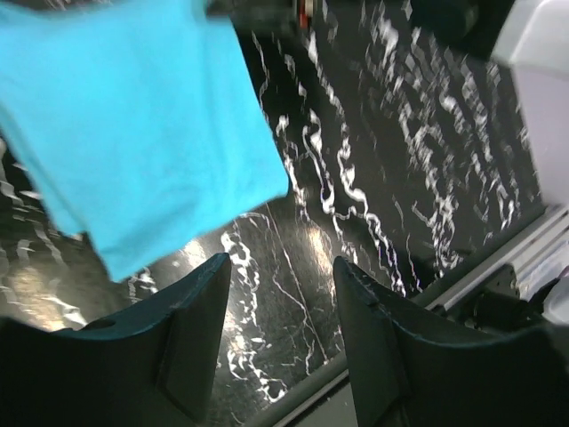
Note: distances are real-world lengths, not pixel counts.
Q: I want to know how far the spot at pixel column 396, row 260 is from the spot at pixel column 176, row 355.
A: 43 centimetres
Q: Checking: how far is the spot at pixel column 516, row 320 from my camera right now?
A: 47 centimetres
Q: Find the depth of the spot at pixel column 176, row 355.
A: 8 centimetres
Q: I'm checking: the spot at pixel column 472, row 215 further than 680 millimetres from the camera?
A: no
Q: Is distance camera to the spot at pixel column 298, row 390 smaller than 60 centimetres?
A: yes
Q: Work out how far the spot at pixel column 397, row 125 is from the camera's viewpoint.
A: 47 centimetres
